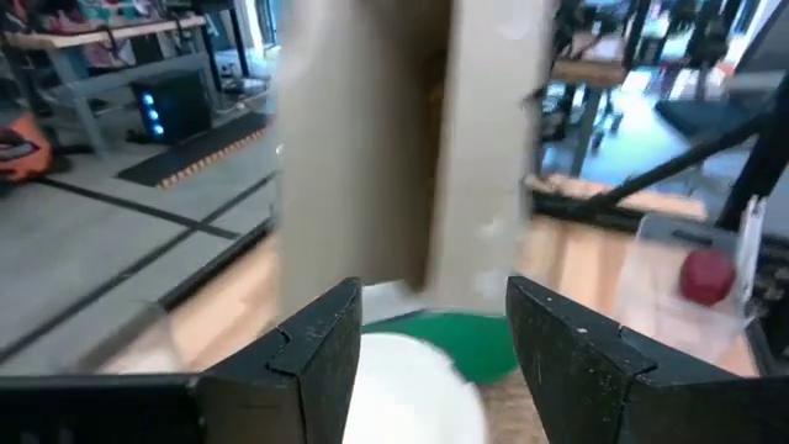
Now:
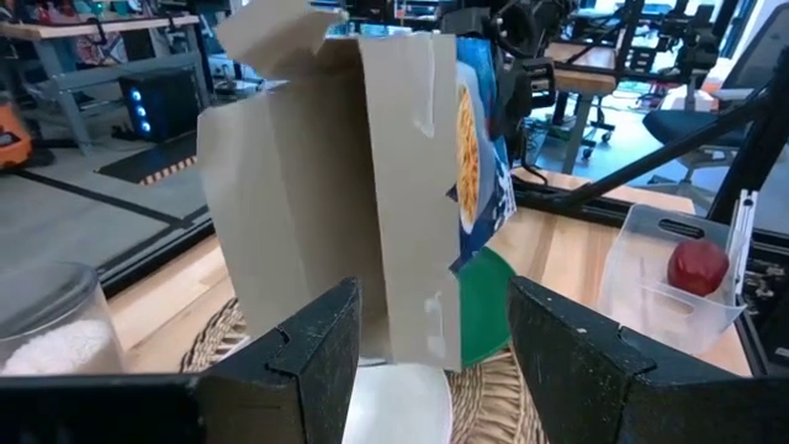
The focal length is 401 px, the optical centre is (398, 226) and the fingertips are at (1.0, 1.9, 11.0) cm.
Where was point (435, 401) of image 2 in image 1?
[465, 410]
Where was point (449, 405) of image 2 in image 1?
[480, 415]
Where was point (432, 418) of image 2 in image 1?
[461, 426]
